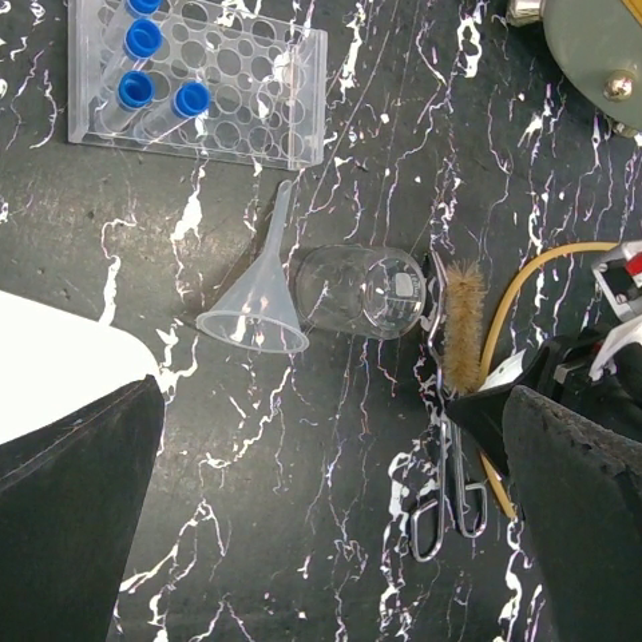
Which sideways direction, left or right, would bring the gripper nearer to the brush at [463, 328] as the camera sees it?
right
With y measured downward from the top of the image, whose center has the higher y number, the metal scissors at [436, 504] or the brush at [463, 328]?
the metal scissors
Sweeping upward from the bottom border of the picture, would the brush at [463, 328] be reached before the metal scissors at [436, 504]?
no
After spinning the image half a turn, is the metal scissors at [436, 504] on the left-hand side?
yes
